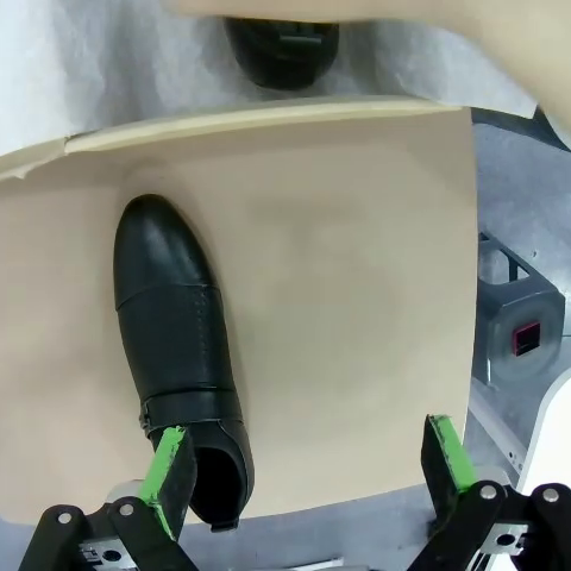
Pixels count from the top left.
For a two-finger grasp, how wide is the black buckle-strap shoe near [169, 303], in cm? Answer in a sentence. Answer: It's about 7.6 cm across.
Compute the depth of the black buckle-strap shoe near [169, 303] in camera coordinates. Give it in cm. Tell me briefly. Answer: Roughly 30.0 cm.
